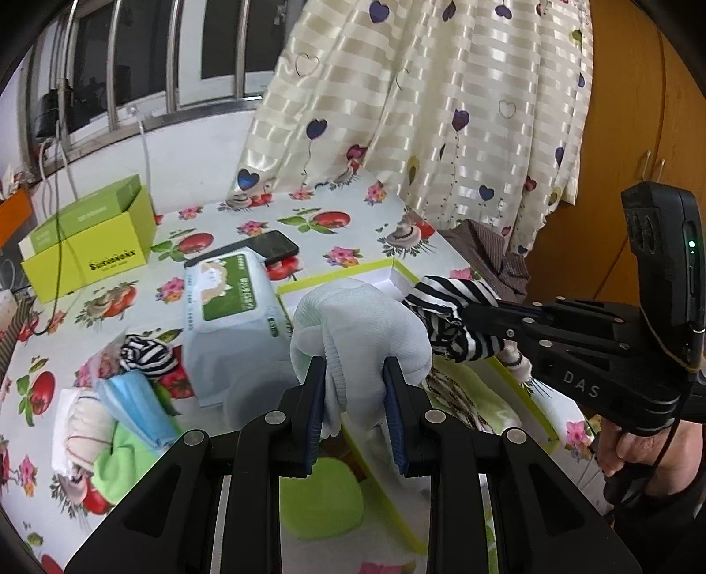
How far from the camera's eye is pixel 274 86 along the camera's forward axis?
379 mm

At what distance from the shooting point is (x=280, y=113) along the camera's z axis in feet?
1.363

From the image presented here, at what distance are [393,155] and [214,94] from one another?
430mm

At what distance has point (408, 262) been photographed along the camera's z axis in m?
0.387

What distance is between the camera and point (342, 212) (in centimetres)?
49.9

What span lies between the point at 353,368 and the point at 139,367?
0.736 ft

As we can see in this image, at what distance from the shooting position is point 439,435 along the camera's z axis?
0.068m

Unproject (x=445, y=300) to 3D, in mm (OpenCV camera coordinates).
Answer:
(63, 3, 173)

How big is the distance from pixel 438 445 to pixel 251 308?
0.595ft

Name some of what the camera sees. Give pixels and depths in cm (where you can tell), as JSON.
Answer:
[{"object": "heart-print curtain", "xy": [441, 111], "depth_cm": 44.8}, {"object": "blue mask", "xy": [137, 406], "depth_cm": 15.7}, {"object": "wipes pack", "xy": [230, 309], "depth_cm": 20.7}, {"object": "lime carton", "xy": [88, 252]}, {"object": "phone", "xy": [276, 250], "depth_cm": 37.5}]

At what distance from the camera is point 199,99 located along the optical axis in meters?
0.392

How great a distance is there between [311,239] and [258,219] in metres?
0.126

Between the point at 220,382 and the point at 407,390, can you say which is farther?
the point at 220,382

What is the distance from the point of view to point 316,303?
11.4 cm

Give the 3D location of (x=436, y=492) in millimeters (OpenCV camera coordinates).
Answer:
(21, 49, 53)

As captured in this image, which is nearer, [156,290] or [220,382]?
[220,382]

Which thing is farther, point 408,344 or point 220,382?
point 220,382

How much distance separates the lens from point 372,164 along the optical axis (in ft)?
1.816
